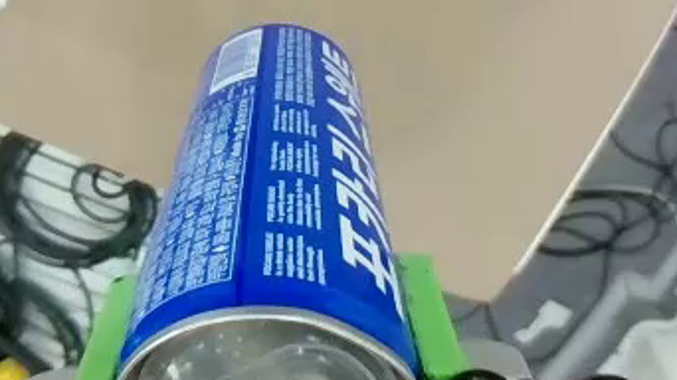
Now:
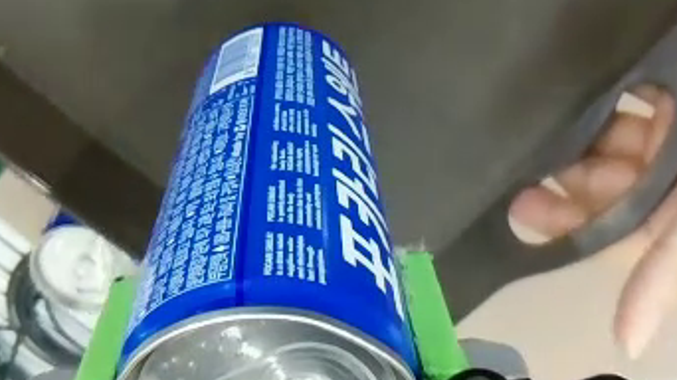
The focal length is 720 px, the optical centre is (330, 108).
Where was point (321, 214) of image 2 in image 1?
moved
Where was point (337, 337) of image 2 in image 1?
moved
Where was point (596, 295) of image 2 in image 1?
out of view
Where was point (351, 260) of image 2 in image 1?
on the gripper
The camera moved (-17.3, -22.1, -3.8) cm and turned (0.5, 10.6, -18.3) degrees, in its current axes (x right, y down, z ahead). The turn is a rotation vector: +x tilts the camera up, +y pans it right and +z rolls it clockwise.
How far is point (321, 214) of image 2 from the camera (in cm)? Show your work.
In image 1: it moved, so can't triangulate
Depth ≈ 12.5 cm
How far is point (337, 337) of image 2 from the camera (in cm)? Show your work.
In image 1: it moved, so can't triangulate
Depth ≈ 10.2 cm
